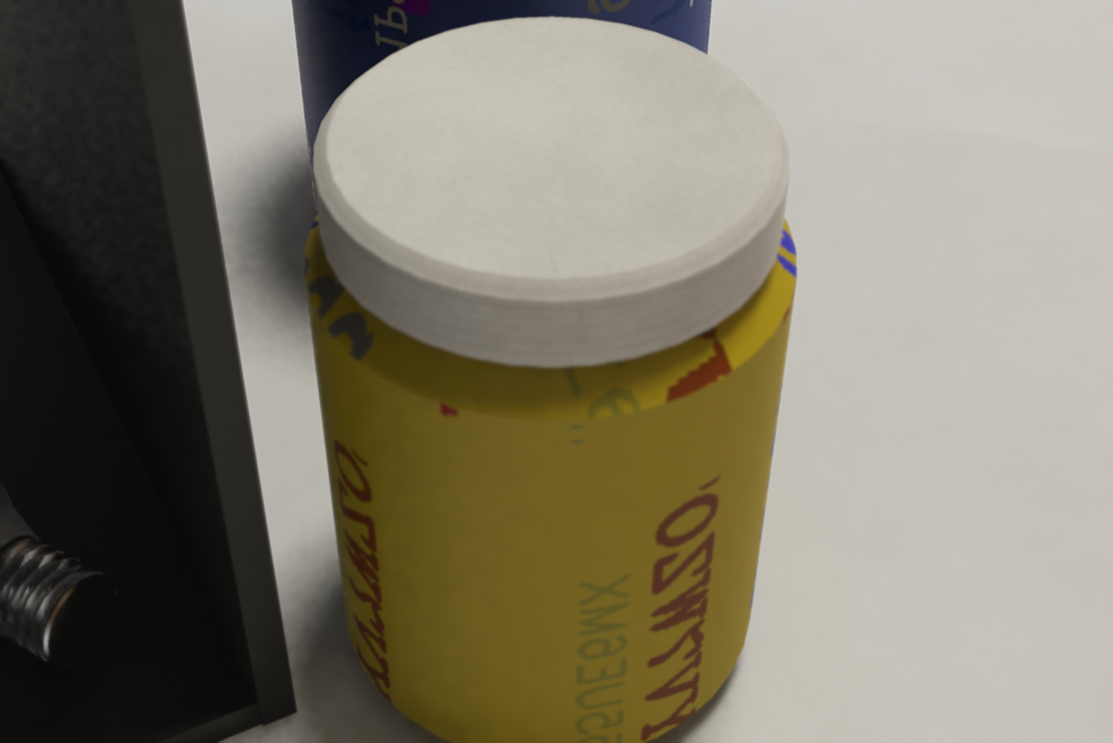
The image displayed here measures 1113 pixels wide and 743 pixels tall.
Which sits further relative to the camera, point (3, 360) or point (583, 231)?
point (3, 360)

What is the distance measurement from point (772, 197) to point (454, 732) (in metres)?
0.105

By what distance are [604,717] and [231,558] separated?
0.209ft

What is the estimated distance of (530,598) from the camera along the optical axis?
0.245 meters

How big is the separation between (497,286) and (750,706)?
0.364 ft

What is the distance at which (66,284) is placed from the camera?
0.340 meters

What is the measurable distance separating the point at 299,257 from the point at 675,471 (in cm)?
16.6

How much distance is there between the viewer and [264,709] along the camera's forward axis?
28.2 cm

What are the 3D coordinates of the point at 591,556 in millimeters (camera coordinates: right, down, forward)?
(5, 26, 240)

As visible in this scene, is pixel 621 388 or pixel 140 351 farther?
pixel 140 351

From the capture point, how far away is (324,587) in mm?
307

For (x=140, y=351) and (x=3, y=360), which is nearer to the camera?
(x=140, y=351)

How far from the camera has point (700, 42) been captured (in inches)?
13.45

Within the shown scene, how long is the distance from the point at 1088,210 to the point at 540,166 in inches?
8.14

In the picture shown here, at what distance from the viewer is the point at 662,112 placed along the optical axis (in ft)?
0.779

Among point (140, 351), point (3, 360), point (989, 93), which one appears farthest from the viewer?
point (989, 93)

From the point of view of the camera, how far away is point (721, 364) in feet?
0.745

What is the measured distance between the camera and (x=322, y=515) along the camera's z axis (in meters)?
0.320

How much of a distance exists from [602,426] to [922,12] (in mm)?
272

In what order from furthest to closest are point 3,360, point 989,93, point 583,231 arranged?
1. point 989,93
2. point 3,360
3. point 583,231

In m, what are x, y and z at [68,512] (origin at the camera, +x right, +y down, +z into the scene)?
(-0.090, 0.026, 0.312)

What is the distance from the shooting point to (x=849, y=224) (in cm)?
38.7

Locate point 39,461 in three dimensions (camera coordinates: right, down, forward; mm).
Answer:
(-98, 17, 321)
